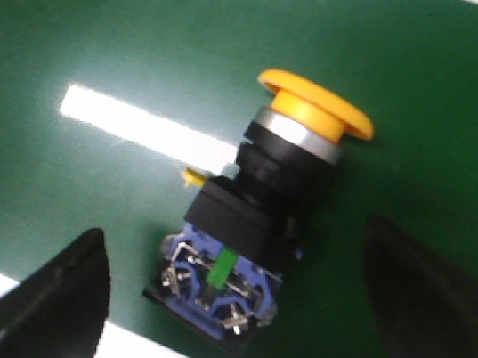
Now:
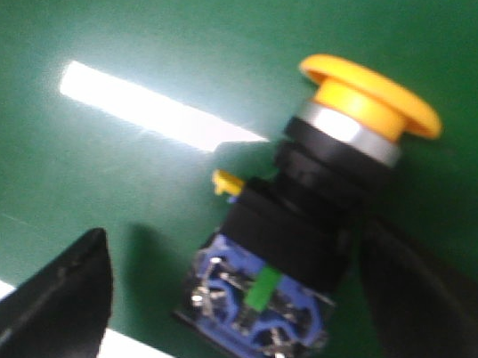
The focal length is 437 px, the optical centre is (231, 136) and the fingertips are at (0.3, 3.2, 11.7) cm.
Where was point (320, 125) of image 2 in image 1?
[273, 128]
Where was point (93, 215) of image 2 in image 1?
[79, 211]
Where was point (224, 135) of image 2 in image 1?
[196, 141]
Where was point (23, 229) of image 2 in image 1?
[17, 224]
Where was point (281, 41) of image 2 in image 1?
[247, 58]
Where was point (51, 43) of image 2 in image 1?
[47, 60]
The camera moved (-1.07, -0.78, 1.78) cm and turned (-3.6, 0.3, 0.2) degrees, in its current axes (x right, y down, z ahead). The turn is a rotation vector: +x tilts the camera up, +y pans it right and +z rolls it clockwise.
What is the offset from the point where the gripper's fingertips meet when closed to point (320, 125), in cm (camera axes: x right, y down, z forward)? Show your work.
Match in image 1: (273, 128)
Lens distortion: small
With the camera's turn undone = (273, 128) rotated by (3.6, -0.3, -0.2) degrees = (271, 100)
Parallax in x = 271 − 320 = -49 px
Pixels from centre = 271 − 231 = 40 px
Depth = (focal length × move right − pixels from centre × move ahead) / parallax = (437 × (-1.07) − 40 × 1.78) / (-49) = (-467.59 − 71.2) / (-49) = -538.79 / (-49) = 11.0 cm
Right of the camera = (x − centre x) × depth / focal length = (320 − 231) × 11.0 / 437 = 2.2 cm
Down from the camera = (y − centre y) × depth / focal length = (125 − 136) × 11.0 / 437 = -0.3 cm
From the fingertips = (right, down, depth) − fingertips = (2.2, -0.3, 11.0) − (0.3, 3.2, 11.7) = (1.9, -3.5, -0.7) cm
Would the fingertips close on that exact spot? no
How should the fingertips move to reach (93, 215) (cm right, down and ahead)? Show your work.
Match in image 1: (79, 211)
Lens distortion: small
With the camera's turn undone = (79, 211) rotated by (3.6, -0.3, -0.2) degrees = (78, 184)
Parallax in y = 184 − 215 = -31 px
Pixels from centre = 184 − 136 = 48 px
Depth = (focal length × move down − pixels from centre × move ahead) / parallax = (437 × (-0.78) − 48 × 1.78) / (-31) = (-340.86 − 85.44) / (-31) = -426.3 / (-31) = 13.8 cm
Right of the camera = (x − centre x) × depth / focal length = (93 − 231) × 13.8 / 437 = -4.4 cm
Down from the camera = (y − centre y) × depth / focal length = (215 − 136) × 13.8 / 437 = 2.5 cm
From the fingertips = (right, down, depth) − fingertips = (-4.4, 2.5, 13.8) − (0.3, 3.2, 11.7) = (-4.7, -0.7, 2.1) cm
Would the fingertips close on that exact spot? no
